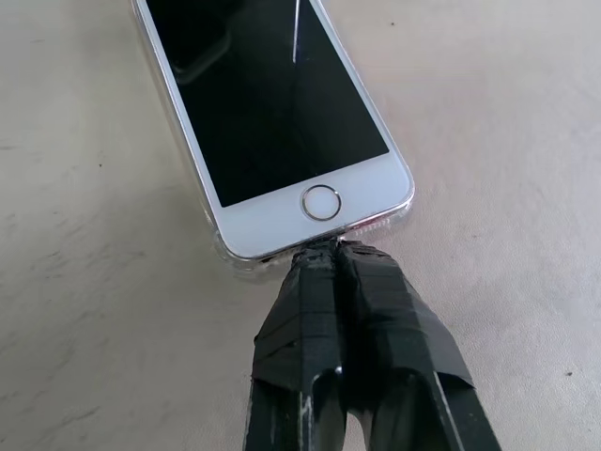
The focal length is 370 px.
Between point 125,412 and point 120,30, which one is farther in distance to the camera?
point 120,30

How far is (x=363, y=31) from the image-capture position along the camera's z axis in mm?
138

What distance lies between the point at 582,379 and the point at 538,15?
0.143 meters

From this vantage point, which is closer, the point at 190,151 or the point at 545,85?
the point at 190,151

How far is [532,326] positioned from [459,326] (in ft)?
0.075

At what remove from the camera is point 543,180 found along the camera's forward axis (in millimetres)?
127

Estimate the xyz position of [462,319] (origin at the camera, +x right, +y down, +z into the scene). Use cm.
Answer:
(4.8, 2.7, 10.6)

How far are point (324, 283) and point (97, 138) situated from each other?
9.0 centimetres

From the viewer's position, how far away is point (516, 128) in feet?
0.438

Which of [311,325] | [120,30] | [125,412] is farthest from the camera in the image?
[120,30]

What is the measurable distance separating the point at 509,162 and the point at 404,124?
0.039 metres

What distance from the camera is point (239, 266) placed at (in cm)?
10.2

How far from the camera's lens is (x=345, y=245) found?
0.300 feet

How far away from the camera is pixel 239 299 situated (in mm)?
103

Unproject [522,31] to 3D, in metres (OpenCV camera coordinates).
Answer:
(0.093, -0.080, 0.150)

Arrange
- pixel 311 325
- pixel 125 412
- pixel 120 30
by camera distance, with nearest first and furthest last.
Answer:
pixel 311 325, pixel 125 412, pixel 120 30

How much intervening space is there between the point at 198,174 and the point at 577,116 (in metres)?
0.142

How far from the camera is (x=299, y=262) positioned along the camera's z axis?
0.082 m

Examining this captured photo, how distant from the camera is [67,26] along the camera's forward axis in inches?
5.05

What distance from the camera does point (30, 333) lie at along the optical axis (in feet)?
0.314

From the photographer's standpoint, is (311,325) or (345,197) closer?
(311,325)

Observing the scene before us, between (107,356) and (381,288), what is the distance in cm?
7.4

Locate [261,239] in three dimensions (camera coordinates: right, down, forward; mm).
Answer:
(-9, 4, 98)
